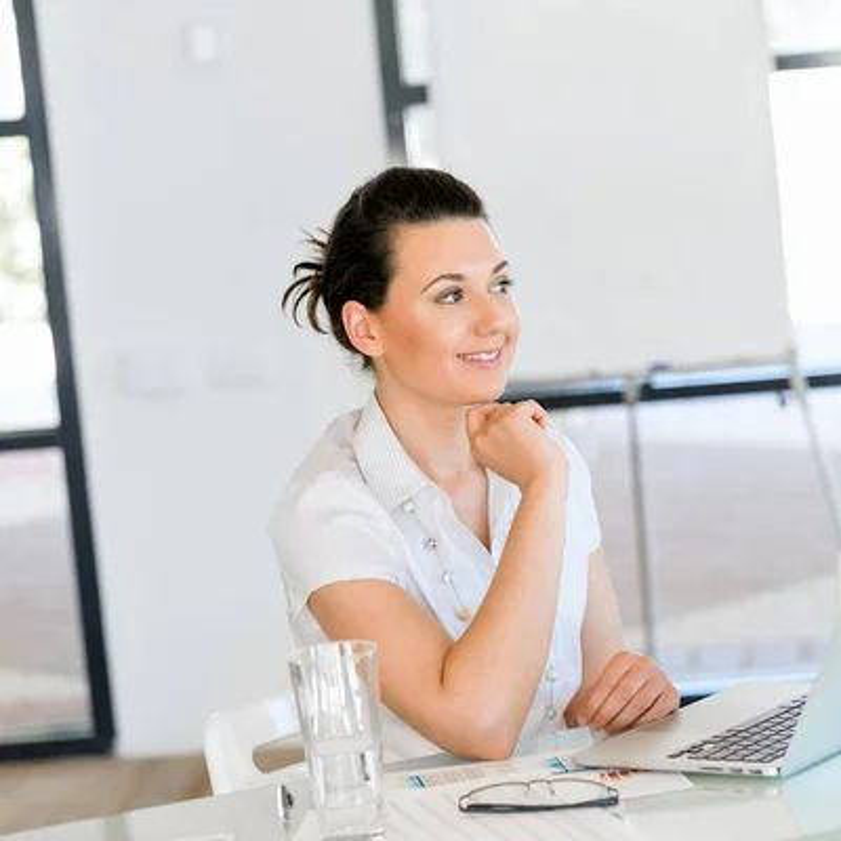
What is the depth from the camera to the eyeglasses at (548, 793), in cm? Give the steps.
Edge pixels: (458, 801), (618, 790)
Actual size parallel to the image plane ≈ 13.8 cm
Size in pixels = √((618 - 458)² + (801 - 790)²) = 160 px
Focal length ≈ 3070 px
Depth = focal length × actual size / size in pixels = 3070 × 13.8 / 160 = 264.8 cm
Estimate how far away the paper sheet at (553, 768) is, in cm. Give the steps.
Edge pixels: (386, 785), (689, 778)
Actual size parallel to the image plane ≈ 27.1 cm
Size in pixels = √((689 - 386)² + (785 - 778)²) = 303 px
Depth = focal length × actual size / size in pixels = 3070 × 27.1 / 303 = 274.6 cm
